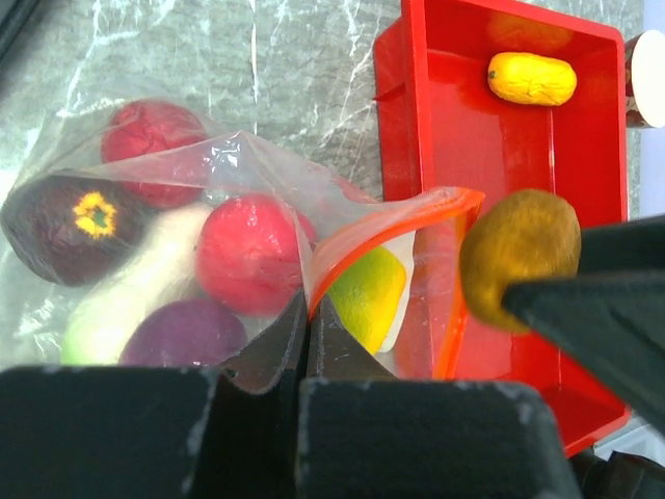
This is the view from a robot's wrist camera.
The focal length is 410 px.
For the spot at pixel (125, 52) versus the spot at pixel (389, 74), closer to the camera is the spot at pixel (125, 52).
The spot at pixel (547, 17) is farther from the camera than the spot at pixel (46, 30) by 111 millimeters.
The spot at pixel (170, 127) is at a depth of 269 millimeters.
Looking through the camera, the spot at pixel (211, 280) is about 239 millimeters away.
